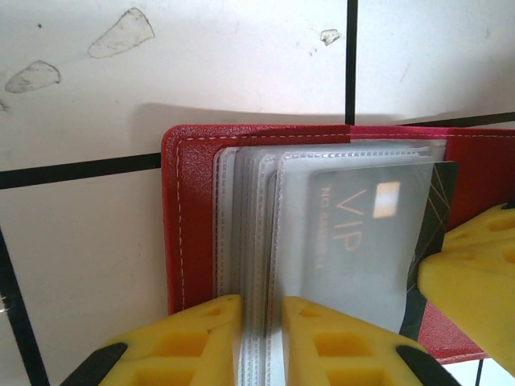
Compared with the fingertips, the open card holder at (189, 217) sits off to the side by 18 millimeters to the left.
